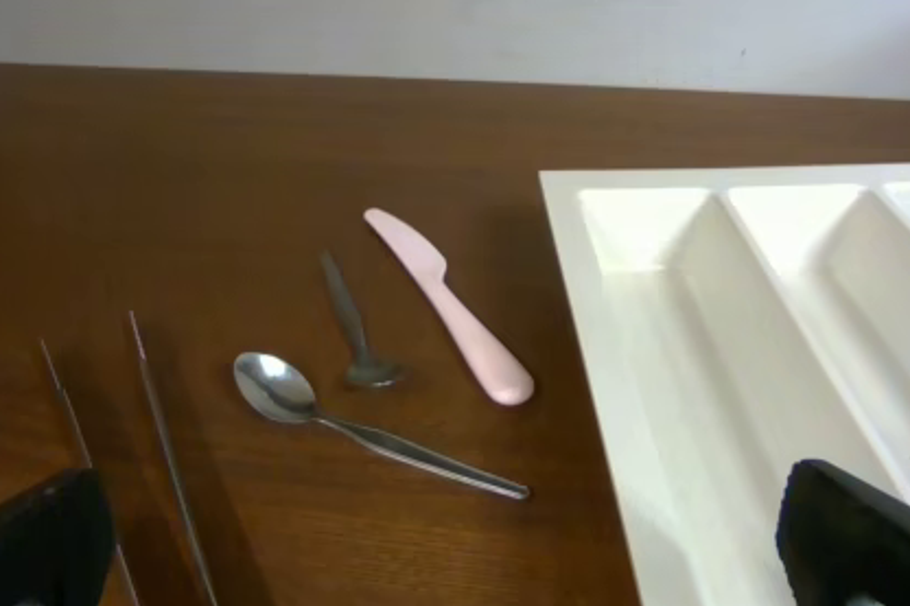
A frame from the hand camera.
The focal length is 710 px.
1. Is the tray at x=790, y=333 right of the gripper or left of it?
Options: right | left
right
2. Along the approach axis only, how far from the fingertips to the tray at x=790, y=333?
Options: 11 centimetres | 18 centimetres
18 centimetres
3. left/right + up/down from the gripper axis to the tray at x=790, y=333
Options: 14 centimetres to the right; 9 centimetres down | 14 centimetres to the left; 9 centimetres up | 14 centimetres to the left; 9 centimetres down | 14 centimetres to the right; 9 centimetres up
14 centimetres to the right; 9 centimetres down
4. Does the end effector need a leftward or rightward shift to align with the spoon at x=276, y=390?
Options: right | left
left
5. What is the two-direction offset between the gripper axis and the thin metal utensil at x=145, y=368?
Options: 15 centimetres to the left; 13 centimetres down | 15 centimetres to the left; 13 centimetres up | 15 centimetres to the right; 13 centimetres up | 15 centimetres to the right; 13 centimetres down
15 centimetres to the left; 13 centimetres down
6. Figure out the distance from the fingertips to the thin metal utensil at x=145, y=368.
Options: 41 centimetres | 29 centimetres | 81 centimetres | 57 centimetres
29 centimetres
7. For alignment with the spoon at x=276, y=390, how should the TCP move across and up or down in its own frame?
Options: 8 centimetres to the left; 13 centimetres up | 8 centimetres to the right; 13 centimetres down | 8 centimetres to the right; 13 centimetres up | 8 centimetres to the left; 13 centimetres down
8 centimetres to the left; 13 centimetres down
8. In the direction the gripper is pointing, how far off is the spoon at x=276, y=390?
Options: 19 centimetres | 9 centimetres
19 centimetres
